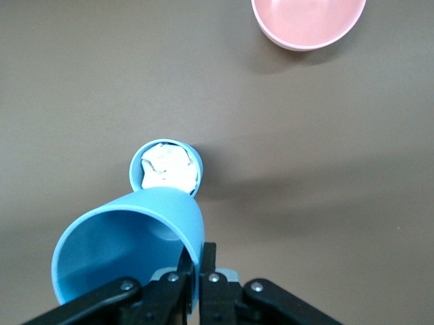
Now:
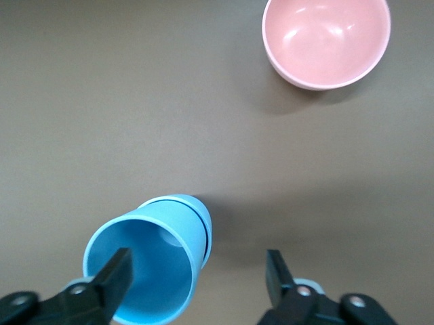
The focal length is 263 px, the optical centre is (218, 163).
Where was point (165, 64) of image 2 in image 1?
[163, 25]
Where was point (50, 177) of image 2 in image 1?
[62, 128]
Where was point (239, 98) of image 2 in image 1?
[231, 58]
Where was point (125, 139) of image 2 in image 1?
[127, 95]
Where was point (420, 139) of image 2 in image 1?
[392, 98]
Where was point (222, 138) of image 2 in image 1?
[215, 94]
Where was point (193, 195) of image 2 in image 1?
[188, 144]
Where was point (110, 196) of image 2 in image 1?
[116, 145]
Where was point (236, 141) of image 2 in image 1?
[227, 97]
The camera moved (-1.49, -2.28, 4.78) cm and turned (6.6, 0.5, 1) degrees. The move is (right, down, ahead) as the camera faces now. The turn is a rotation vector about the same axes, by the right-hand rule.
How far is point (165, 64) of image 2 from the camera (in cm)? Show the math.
Match in image 1: (163, 25)
Lens distortion: small
Without the rotation = (163, 25) rotated by (-6.6, -0.5, -1) degrees = (161, 62)
Parallax in x = 161 - 165 = -4 px, too small to triangulate
Estimated depth: about 34.6 cm
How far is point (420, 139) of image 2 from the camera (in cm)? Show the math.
Match in image 1: (392, 98)
Lens distortion: small
Without the rotation = (392, 98) rotated by (-6.6, -0.5, -1) degrees = (384, 127)
Parallax in x = 384 - 420 = -36 px
Pixels from centre = 384 - 218 = 166 px
Depth = (focal length * move right - pixels from centre * move ahead) / parallax = (263 * (-1.49) - 166 * 4.78) / (-36) = (-391.87 - 793.48) / (-36) = -1185.35 / (-36) = 32.9 cm
